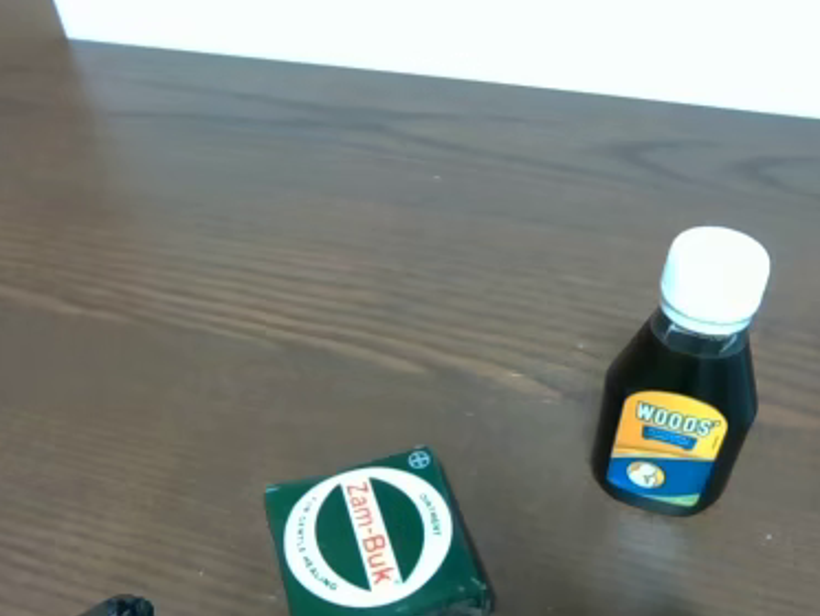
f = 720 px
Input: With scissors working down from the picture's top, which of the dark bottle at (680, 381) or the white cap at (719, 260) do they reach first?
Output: the white cap
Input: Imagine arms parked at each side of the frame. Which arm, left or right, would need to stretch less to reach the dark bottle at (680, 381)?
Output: right
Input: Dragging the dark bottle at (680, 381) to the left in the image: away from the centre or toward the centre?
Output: toward the centre
